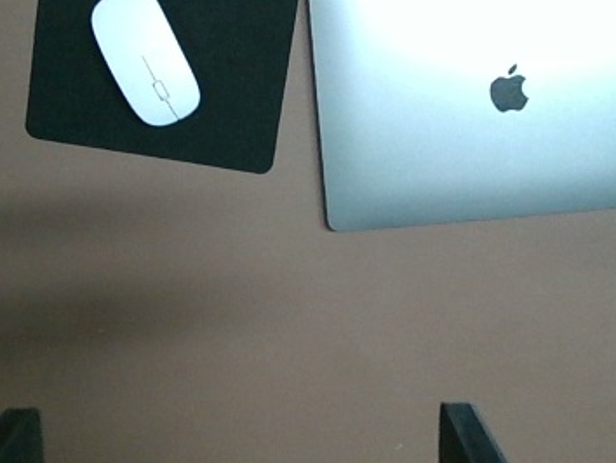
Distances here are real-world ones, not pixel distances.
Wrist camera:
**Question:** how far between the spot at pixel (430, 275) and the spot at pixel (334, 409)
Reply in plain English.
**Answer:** The spot at pixel (334, 409) lies at a distance from the spot at pixel (430, 275) of about 14.4 cm.

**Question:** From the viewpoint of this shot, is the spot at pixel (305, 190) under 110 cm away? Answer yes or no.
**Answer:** Yes.

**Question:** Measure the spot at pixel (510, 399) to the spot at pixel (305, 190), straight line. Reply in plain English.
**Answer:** In the real scene, the spot at pixel (510, 399) and the spot at pixel (305, 190) are separated by 25.6 cm, point to point.

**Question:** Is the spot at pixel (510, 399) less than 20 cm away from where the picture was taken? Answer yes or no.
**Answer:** No.

